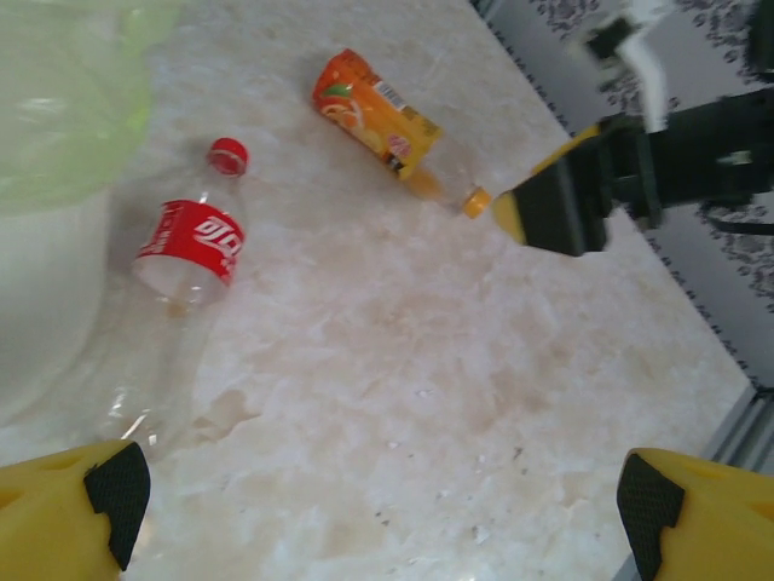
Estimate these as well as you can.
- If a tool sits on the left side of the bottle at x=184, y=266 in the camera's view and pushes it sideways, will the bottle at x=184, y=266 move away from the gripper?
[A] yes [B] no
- B
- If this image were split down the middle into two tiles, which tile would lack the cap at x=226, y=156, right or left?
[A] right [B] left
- A
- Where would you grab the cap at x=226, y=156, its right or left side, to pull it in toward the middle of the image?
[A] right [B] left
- A
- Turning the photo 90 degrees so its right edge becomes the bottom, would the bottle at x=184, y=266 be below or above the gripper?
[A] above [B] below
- A
